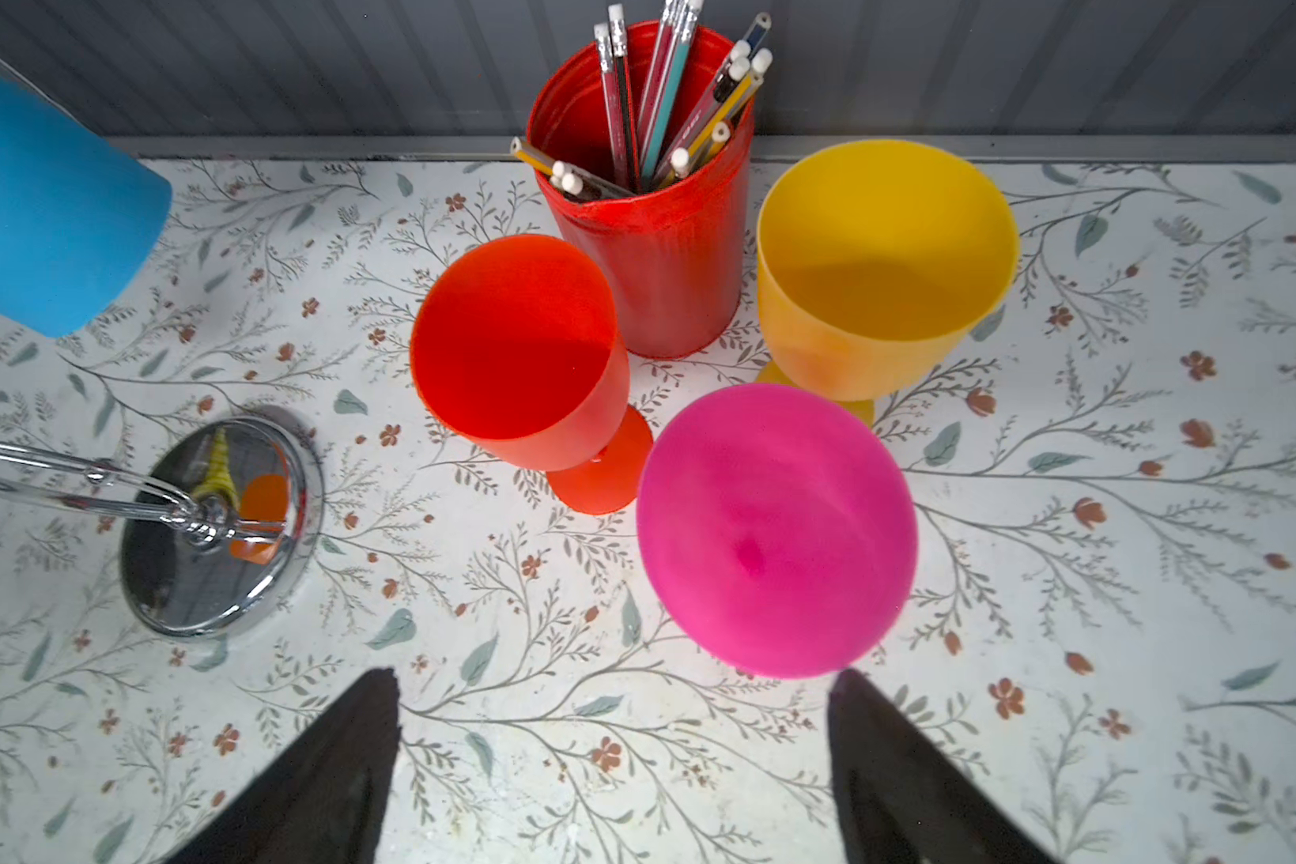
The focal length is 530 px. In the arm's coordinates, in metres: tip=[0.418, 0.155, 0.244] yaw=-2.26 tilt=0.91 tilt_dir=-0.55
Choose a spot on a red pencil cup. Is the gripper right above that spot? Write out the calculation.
Red pencil cup: pixel (664, 239)
Going straight down, the gripper lands at: (681, 665)
Offset right in the image ≈ 0.010 m, ignoring height (the point only appears left of the landing spot because of the viewpoint)
Offset up in the image ≈ 0.173 m
Image right, in the arm's axes = (cos(yaw), sin(yaw)) = (cos(-2.26), sin(-2.26)) = (-0.636, -0.772)
Image up, in the arm's axes = (-sin(yaw), cos(yaw)) = (0.772, -0.636)
Move = offset right × image right + offset up × image up = 0.010 × (-0.636, -0.772) + 0.173 × (0.772, -0.636) = (0.127, -0.118) m
Goal = tip + move = (0.418, 0.155) + (0.127, -0.118) = (0.545, 0.037) m
Length of the move = √(0.127² + (-0.118)²) = 0.173 m
Lined up (within 0.02 m)? 0.173 ≥ 0.02, so no
